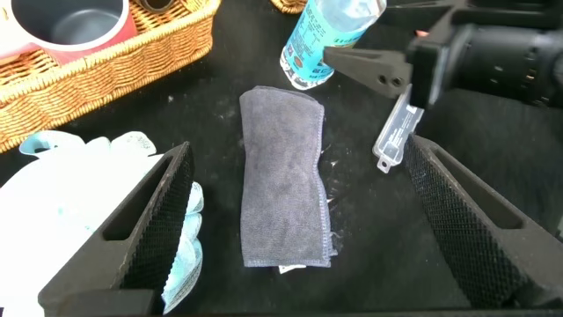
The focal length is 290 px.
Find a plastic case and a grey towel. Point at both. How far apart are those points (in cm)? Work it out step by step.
Plastic case: pixel (397, 132), depth ~ 36.3 cm
Grey towel: pixel (283, 176), depth ~ 27.9 cm
Difference across the image ~ 15.6 cm
Depth difference = 36.3 - 27.9 = 8.4 cm
Distance = sqrt(difference across the image**2 + depth difference**2) = sqrt(15.6**2 + 8.4**2) = 17.7 cm
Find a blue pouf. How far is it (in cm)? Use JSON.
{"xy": [53, 176], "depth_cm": 17.6}
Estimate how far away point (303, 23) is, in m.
0.288
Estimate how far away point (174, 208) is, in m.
0.096
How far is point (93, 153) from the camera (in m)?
0.191
